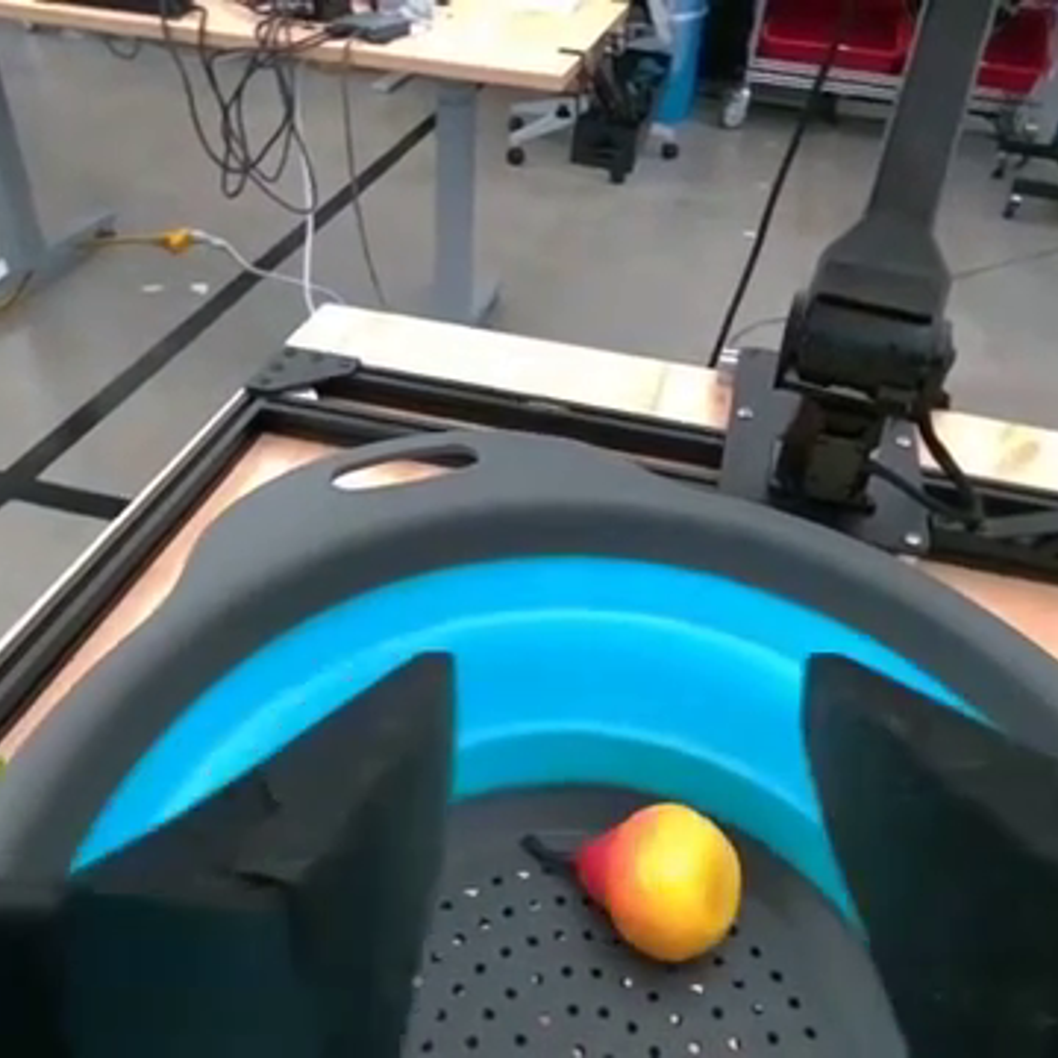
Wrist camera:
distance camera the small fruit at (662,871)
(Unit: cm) 19.9 centimeters.
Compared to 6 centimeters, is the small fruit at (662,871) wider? No.
